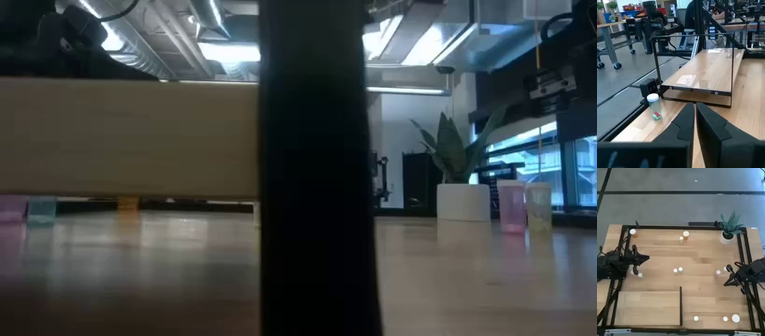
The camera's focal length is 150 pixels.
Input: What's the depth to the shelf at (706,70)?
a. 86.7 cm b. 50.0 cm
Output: b.
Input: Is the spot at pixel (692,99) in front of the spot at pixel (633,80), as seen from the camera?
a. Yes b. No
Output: a.
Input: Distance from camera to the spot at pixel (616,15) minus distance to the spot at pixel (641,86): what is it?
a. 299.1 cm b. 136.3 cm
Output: a.
